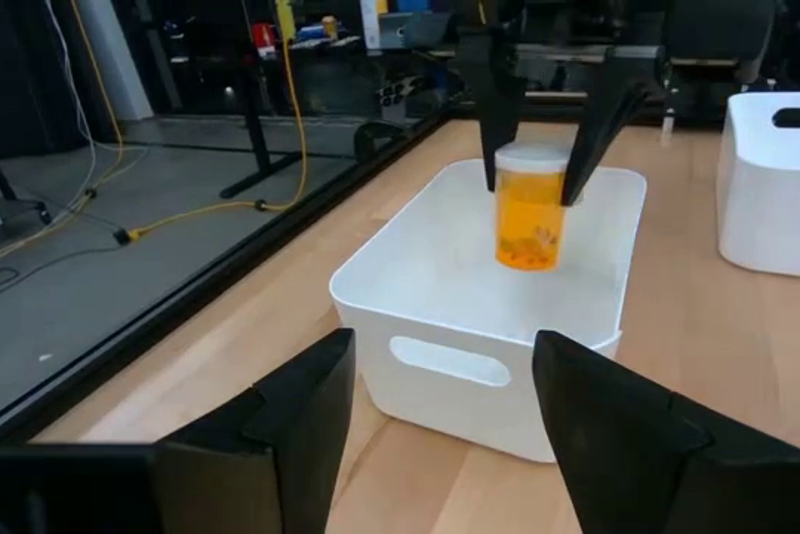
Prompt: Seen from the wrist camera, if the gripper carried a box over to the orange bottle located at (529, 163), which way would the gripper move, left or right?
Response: right

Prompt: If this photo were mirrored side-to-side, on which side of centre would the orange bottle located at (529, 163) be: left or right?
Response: left

